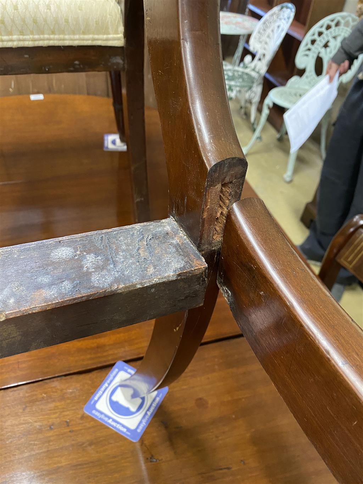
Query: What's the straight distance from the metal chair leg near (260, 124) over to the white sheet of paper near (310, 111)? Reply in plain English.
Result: Taking depth into account, the metal chair leg near (260, 124) and the white sheet of paper near (310, 111) are 1.18 m apart.
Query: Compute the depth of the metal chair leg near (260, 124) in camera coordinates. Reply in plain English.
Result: Looking through the camera, the metal chair leg near (260, 124) is about 2.67 m away.
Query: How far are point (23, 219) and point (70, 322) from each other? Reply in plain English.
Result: The actual distance between point (23, 219) and point (70, 322) is close to 0.70 m.
